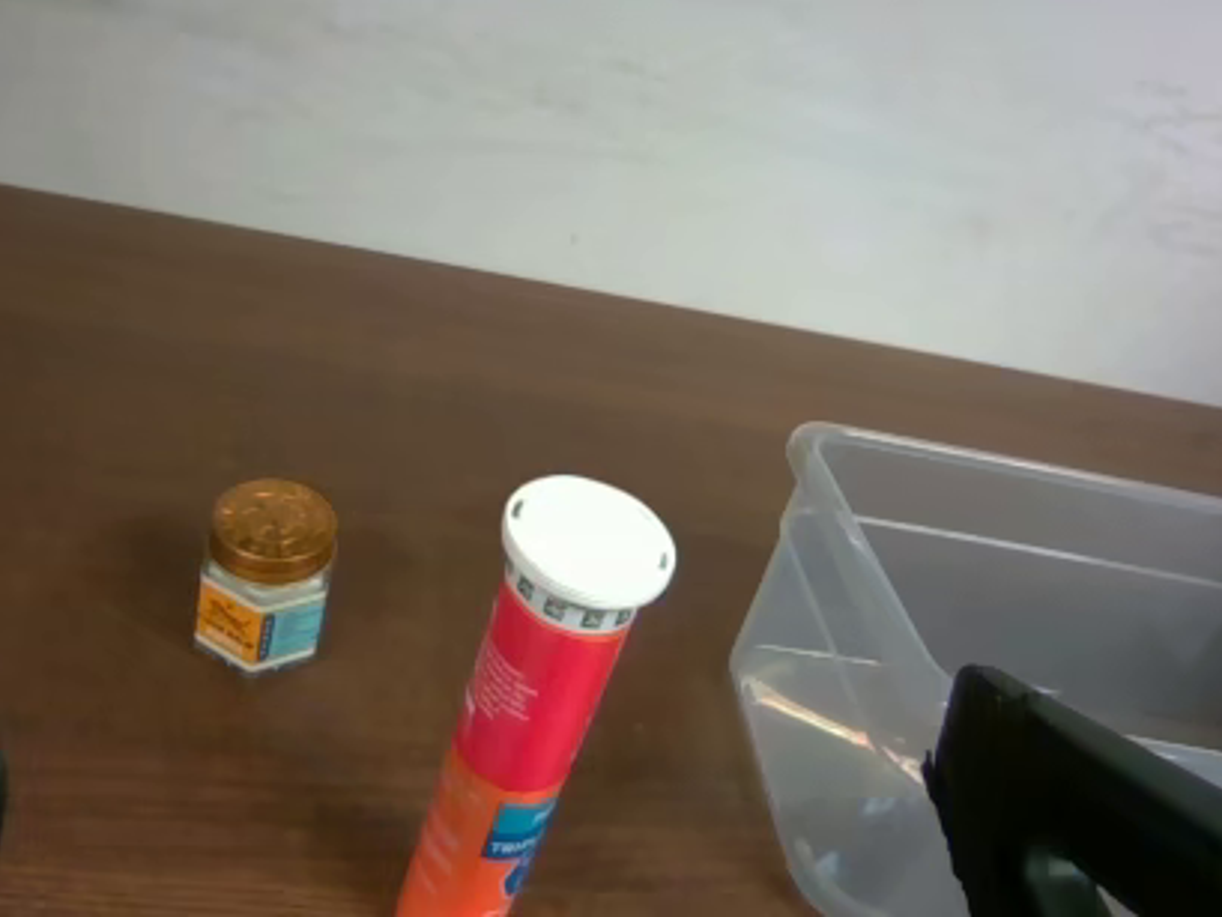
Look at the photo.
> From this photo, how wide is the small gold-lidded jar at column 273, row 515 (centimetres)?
3.8 cm
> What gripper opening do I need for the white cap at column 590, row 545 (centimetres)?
3.3 cm
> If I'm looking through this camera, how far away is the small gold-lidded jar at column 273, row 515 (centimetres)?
30.2 cm
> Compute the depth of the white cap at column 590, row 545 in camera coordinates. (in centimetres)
18.1 cm
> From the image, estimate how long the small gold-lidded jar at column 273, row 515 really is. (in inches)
2.4 in
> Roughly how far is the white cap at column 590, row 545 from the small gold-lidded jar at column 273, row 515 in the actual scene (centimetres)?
14.8 cm
